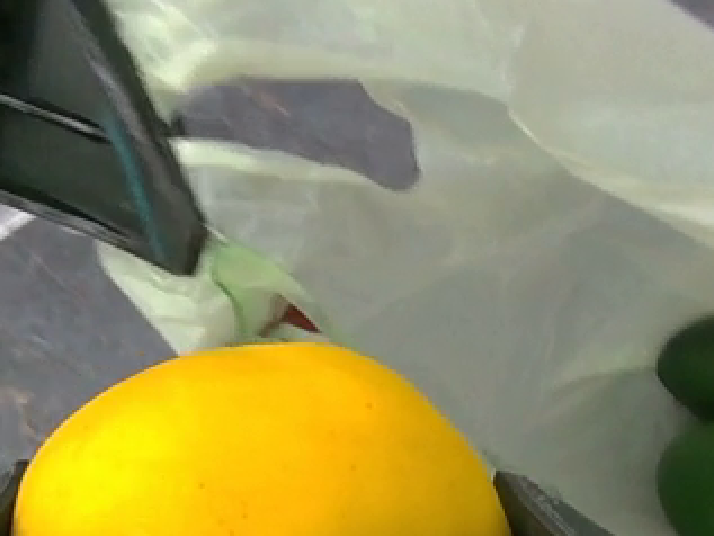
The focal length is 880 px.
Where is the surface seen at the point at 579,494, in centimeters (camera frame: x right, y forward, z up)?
(11.1, 43.7, -11.3)

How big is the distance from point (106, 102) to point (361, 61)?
60 mm

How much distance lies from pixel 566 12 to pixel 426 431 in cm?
14.7

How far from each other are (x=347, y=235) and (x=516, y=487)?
103 mm

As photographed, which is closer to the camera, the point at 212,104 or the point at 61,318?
the point at 61,318

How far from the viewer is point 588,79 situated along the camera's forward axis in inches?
9.42

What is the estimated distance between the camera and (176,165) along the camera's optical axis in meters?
0.202

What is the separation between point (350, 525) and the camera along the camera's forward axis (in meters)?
0.104

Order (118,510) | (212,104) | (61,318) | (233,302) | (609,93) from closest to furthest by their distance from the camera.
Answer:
(118,510) < (233,302) < (609,93) < (61,318) < (212,104)

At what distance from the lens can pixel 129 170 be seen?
20.2 cm

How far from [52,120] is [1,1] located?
3.1cm

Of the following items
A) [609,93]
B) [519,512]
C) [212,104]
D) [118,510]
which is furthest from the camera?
[212,104]

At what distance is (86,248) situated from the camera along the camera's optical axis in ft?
2.058

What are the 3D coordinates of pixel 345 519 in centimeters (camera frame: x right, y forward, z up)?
(-0.1, 10.4, -3.0)

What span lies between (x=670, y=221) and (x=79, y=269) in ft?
1.537

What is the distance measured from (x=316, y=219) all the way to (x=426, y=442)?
4.11 inches

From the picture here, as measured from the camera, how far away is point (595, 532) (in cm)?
11.5

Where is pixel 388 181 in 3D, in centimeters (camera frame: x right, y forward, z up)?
(2.0, 59.0, 5.5)

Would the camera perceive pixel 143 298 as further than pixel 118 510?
Yes

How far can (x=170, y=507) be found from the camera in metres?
0.102

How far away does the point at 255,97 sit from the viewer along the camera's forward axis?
672 mm

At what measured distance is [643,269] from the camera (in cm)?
49.2

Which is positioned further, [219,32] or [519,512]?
[219,32]
